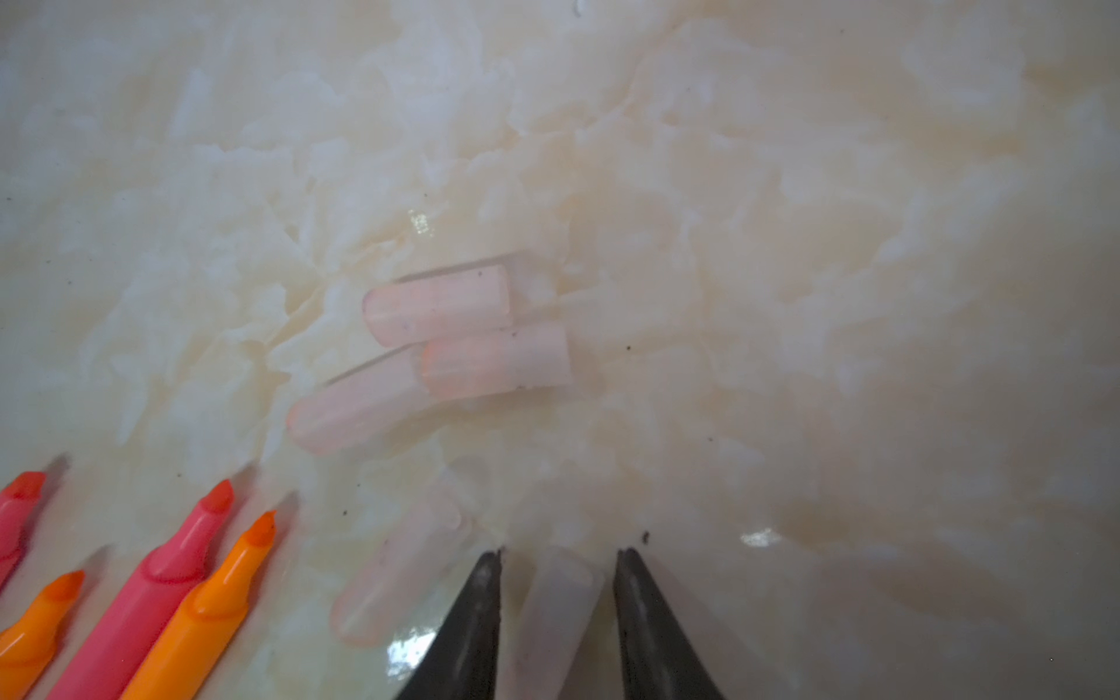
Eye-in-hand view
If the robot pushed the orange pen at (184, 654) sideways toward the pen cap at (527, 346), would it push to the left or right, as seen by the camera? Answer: right
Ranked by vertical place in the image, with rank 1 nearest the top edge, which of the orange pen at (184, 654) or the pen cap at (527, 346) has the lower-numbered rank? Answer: the pen cap
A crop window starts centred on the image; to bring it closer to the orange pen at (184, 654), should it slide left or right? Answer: left
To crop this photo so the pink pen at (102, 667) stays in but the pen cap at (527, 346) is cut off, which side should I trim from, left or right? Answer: right
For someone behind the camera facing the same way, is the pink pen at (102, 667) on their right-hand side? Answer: no
